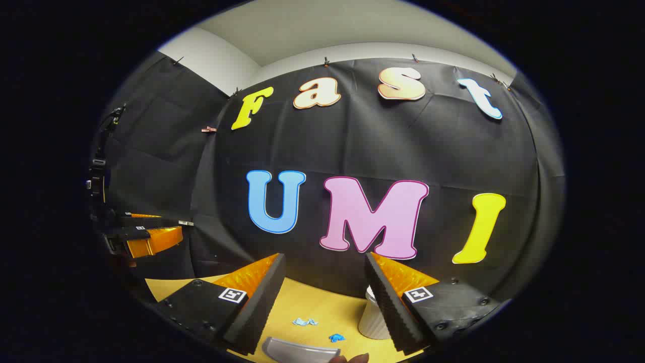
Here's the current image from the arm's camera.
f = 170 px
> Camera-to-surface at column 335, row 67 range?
Roughly 0.661 m.
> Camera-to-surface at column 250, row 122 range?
Roughly 0.854 m.
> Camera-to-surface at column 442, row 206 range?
Roughly 0.413 m.
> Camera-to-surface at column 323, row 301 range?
Roughly 0.526 m.
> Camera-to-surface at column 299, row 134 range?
Roughly 0.690 m.
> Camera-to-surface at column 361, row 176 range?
Roughly 0.553 m.
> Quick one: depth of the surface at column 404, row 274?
0.095 m or so.
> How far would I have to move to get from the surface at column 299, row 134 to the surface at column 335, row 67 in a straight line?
I get 0.512 m.
